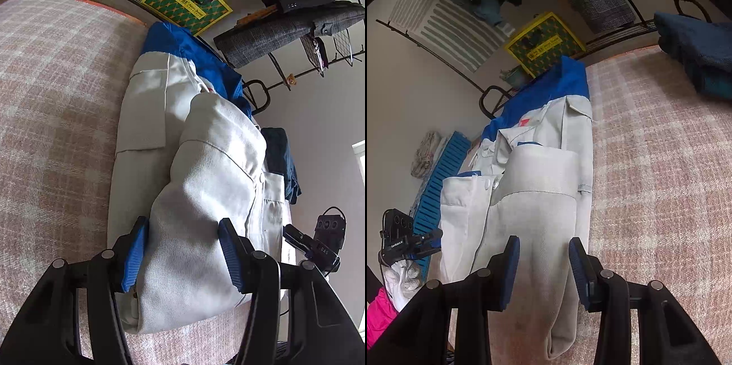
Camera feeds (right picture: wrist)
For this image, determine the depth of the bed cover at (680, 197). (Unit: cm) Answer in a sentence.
Relative to the camera, the bed cover at (680, 197) sits at a depth of 11.4 centimetres.
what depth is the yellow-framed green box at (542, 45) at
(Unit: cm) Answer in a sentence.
The distance from the camera to the yellow-framed green box at (542, 45) is 65.0 centimetres.
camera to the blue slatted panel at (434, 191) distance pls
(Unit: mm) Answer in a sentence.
The depth of the blue slatted panel at (434, 191) is 1580 millimetres.
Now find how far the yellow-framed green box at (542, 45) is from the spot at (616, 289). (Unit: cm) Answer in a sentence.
The yellow-framed green box at (542, 45) lies at a distance from the spot at (616, 289) of about 93.2 centimetres.
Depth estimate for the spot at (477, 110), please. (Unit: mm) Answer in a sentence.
The distance between the lens and the spot at (477, 110) is 1609 millimetres.
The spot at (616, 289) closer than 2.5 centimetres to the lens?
No
